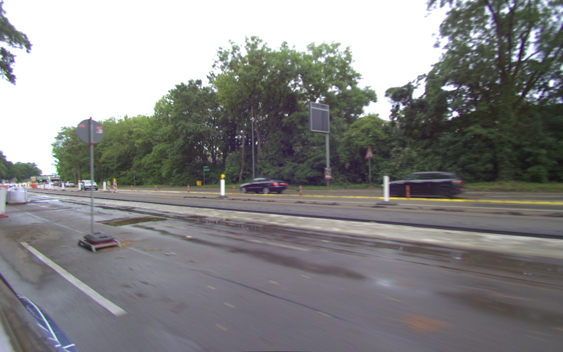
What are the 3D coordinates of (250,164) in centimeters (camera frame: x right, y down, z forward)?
(-356, -137, 3939)

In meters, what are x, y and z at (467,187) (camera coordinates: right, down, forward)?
(9.52, 0.58, 14.64)

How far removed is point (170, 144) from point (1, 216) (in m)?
37.9

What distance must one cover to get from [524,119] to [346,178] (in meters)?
13.9

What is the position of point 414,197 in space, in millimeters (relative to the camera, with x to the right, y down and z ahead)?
(7182, 1167, 15348)

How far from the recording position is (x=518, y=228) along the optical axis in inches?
269

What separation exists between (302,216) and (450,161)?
53.6ft

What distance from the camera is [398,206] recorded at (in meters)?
11.8

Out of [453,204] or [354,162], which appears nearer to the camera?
[453,204]

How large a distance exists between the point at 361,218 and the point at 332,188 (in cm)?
1694

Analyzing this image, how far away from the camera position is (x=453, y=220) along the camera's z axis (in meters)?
8.00

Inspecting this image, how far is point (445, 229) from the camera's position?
24.2 ft

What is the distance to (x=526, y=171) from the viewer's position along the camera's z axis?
18480 millimetres

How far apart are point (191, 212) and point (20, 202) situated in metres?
15.9

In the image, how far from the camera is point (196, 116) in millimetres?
40136

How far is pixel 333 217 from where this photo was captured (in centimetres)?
985

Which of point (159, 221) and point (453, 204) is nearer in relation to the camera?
point (159, 221)

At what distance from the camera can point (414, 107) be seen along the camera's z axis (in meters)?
25.2

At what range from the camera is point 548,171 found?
57.7 ft

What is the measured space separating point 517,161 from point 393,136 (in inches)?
348

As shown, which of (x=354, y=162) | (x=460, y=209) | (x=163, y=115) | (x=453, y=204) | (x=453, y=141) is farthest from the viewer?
(x=163, y=115)

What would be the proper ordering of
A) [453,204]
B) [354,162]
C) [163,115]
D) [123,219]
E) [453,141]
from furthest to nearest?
[163,115] → [354,162] → [453,141] → [453,204] → [123,219]
